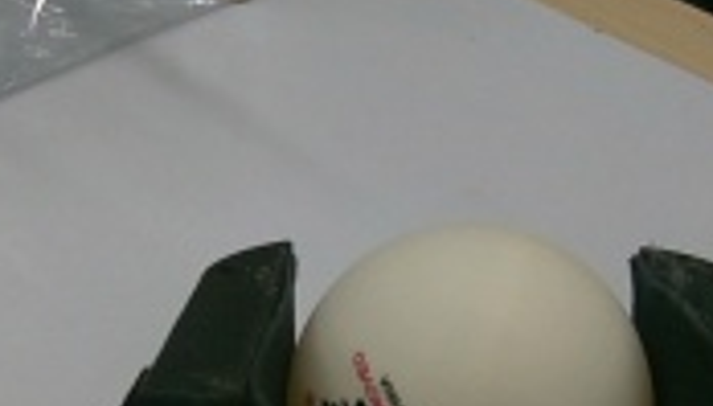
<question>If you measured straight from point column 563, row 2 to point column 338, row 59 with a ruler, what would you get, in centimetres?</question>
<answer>15.4 centimeters</answer>
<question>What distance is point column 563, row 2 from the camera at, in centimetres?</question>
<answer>46.8 centimeters</answer>
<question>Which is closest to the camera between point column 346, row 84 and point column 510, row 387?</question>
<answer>point column 510, row 387</answer>
